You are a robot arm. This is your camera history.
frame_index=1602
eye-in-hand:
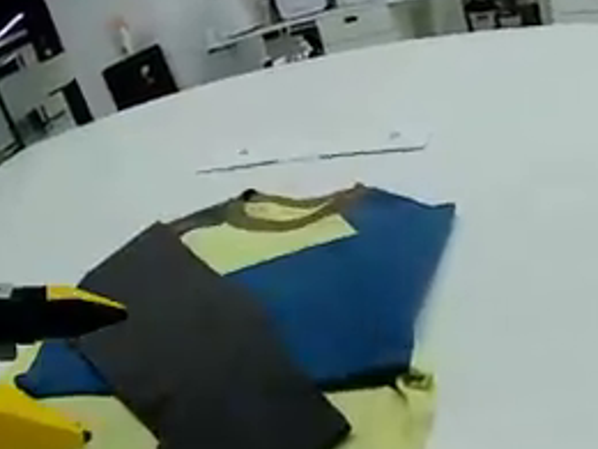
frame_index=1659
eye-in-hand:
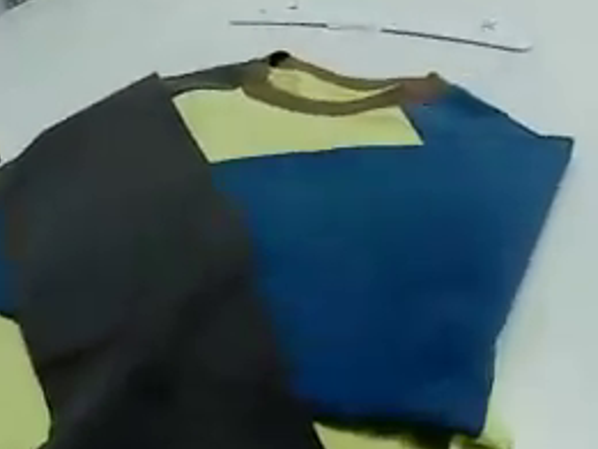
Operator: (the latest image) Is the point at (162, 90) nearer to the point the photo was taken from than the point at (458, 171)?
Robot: No.
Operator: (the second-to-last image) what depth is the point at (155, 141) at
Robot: It's 90 centimeters away.
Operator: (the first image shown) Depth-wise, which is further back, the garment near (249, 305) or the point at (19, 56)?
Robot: Probably the point at (19, 56).
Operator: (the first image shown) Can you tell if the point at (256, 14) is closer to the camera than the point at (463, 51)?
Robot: No.
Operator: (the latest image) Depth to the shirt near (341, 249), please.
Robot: Its depth is about 18 centimeters.
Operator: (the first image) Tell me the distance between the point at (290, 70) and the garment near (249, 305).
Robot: Just about 85 centimeters.
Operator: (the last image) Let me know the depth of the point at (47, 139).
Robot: Looks like 32 centimeters.
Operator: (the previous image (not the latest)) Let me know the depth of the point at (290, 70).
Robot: Its depth is about 107 centimeters.
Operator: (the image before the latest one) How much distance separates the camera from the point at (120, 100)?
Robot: I'd estimate 279 centimeters.
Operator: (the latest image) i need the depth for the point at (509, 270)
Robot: It's 15 centimeters away.
